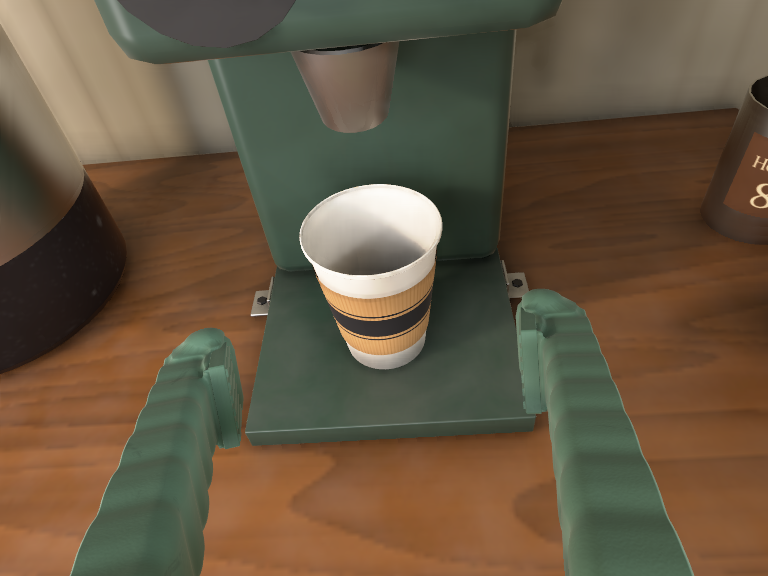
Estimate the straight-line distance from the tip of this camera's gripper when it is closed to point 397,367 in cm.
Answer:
16.9

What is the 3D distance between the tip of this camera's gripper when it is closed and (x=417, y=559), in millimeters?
164

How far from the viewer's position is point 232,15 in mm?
214

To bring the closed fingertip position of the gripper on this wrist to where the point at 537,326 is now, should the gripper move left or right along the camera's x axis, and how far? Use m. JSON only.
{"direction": "right", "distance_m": 0.058}

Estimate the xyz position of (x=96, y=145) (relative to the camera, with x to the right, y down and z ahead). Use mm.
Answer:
(-359, -178, 672)

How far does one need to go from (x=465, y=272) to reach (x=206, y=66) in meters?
0.383

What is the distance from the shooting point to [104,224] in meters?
0.501

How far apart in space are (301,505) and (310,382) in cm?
8.5

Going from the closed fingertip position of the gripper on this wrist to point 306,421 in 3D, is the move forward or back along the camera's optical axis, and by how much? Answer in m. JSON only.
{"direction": "forward", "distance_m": 0.142}

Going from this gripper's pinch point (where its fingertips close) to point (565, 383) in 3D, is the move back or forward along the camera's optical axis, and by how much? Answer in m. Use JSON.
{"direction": "back", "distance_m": 0.083}

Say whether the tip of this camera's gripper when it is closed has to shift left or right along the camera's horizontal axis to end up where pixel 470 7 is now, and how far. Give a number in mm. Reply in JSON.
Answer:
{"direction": "right", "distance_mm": 37}

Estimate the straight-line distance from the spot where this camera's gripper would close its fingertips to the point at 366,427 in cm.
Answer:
15.1

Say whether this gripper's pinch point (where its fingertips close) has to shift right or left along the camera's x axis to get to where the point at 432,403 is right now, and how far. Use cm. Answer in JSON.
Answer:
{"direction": "right", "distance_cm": 3.7}

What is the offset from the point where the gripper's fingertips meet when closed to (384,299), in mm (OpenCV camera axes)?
(3, -22, 96)

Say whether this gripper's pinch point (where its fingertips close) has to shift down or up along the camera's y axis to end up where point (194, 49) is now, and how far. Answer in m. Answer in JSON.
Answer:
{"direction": "up", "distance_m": 0.130}

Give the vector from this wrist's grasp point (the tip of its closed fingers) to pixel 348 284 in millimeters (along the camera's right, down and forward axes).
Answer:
(-18, -31, 88)

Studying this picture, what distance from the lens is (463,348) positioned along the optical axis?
404 mm

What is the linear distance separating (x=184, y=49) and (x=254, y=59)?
0.117 metres

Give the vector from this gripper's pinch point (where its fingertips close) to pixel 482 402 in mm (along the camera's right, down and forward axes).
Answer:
(71, 50, 139)

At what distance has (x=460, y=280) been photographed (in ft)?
1.490
